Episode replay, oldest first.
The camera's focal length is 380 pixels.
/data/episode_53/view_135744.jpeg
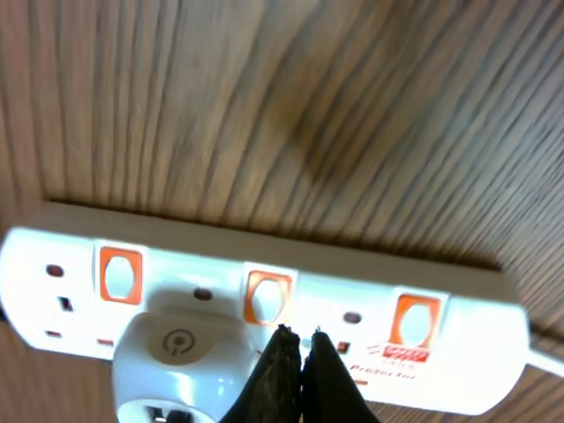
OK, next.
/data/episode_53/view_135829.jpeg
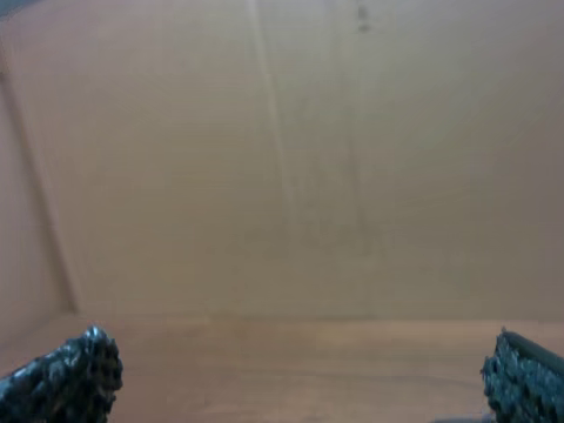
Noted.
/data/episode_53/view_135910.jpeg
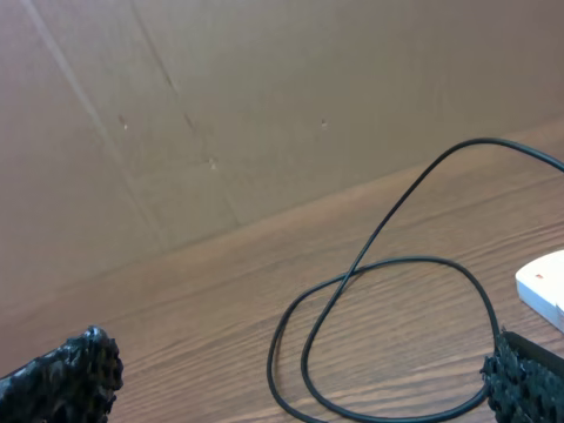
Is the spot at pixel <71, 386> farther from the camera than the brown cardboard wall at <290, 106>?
No

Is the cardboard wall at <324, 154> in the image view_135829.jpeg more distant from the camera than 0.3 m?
Yes

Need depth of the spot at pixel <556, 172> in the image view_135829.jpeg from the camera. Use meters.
From where the picture was taken, the spot at pixel <556, 172> in the image view_135829.jpeg is about 0.541 m away.

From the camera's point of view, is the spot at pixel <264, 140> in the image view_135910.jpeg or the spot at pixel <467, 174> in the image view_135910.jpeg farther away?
Between the spot at pixel <467, 174> in the image view_135910.jpeg and the spot at pixel <264, 140> in the image view_135910.jpeg, the one lying at greater depth is the spot at pixel <264, 140> in the image view_135910.jpeg.

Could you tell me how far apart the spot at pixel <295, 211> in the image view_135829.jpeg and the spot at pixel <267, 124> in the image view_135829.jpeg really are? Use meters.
As the crow flies, the spot at pixel <295, 211> in the image view_135829.jpeg to the spot at pixel <267, 124> in the image view_135829.jpeg is 0.176 m.

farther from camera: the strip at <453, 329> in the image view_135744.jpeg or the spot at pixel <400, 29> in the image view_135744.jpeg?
Comparing how far the strip at <453, 329> in the image view_135744.jpeg and the spot at pixel <400, 29> in the image view_135744.jpeg are from the camera, the farther is the strip at <453, 329> in the image view_135744.jpeg.

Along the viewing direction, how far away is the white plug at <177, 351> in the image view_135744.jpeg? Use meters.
The white plug at <177, 351> in the image view_135744.jpeg appears at a camera distance of 0.121 m.

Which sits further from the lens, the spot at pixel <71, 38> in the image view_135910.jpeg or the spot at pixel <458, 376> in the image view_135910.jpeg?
Of the spot at pixel <458, 376> in the image view_135910.jpeg and the spot at pixel <71, 38> in the image view_135910.jpeg, the one farther from the camera is the spot at pixel <71, 38> in the image view_135910.jpeg.

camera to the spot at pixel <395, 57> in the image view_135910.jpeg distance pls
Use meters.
Seen from the camera, the spot at pixel <395, 57> in the image view_135910.jpeg lies at a depth of 0.545 m.

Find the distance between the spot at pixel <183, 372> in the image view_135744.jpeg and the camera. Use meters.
From where the picture was taken, the spot at pixel <183, 372> in the image view_135744.jpeg is about 0.116 m away.

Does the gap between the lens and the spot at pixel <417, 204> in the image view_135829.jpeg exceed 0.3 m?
Yes

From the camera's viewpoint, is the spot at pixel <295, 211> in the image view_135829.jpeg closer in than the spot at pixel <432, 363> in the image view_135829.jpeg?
No

